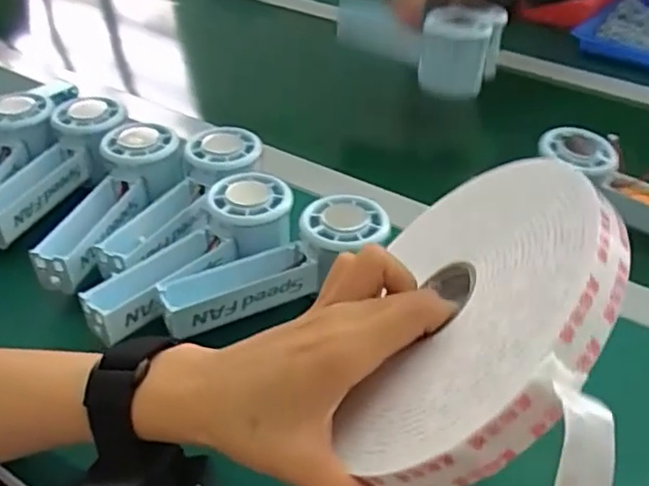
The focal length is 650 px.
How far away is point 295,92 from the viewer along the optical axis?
1.14 meters

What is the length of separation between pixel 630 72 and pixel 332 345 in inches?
24.97

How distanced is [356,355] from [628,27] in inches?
29.92

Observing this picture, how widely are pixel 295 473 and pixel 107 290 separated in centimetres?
19.2

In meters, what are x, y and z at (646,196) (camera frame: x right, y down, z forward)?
(0.245, -0.035, 0.490)

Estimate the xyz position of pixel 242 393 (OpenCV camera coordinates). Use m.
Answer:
(-0.034, 0.062, 0.273)

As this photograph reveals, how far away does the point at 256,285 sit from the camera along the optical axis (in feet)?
1.32

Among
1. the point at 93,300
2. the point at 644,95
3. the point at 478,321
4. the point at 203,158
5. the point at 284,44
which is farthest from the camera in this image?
the point at 284,44

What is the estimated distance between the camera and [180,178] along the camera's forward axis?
19.21 inches

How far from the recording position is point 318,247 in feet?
1.34

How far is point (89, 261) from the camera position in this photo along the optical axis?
0.44 metres

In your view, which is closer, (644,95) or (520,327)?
(520,327)

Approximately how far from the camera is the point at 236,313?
0.41 meters

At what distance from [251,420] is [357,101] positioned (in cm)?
87.1

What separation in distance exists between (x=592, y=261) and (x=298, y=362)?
0.12m

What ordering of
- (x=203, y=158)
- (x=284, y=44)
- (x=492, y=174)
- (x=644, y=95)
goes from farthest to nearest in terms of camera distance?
(x=284, y=44) > (x=644, y=95) > (x=203, y=158) > (x=492, y=174)

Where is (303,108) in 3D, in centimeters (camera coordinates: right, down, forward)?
(-3.7, -23.7, 115.5)

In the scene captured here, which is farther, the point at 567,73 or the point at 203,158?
the point at 567,73

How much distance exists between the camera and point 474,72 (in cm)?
54.0

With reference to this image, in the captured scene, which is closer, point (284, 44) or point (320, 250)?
point (320, 250)

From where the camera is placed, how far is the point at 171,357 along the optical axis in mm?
302

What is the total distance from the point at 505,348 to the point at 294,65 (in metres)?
0.93

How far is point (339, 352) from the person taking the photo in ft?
0.87
